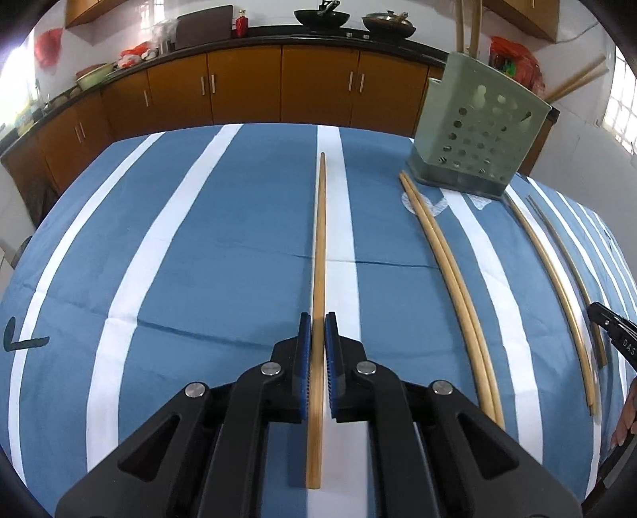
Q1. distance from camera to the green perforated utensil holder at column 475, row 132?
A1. ~18.0 cm

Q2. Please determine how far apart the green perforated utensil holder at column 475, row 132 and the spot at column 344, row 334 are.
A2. ~22.2 cm

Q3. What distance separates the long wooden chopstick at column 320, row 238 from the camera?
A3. ~16.7 cm

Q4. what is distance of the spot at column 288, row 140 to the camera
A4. ~26.7 cm

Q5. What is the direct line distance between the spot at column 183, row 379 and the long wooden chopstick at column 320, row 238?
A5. ~12.3 cm

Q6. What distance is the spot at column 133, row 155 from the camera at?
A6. ~24.9 cm

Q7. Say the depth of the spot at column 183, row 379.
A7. ~10.3 cm

